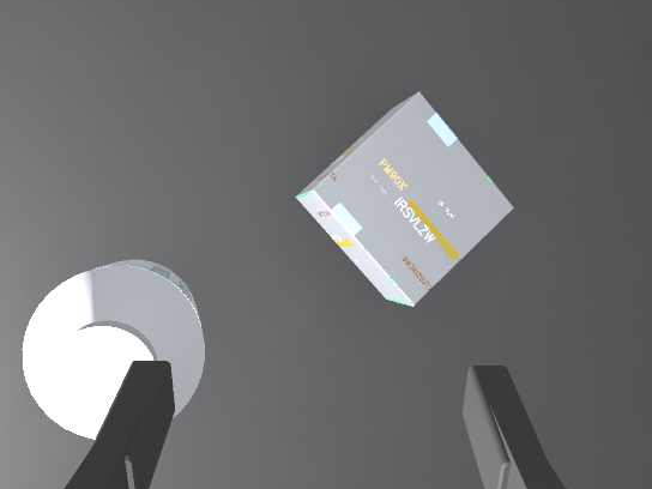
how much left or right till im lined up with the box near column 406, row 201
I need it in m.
About 0.039 m right.
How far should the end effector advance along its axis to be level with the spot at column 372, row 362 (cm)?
15.9 cm.
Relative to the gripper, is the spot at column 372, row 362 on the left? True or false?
False
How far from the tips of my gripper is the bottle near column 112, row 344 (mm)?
It measures 61 mm.
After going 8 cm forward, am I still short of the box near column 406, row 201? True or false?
True
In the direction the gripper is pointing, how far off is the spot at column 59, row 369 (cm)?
1.6 cm forward.
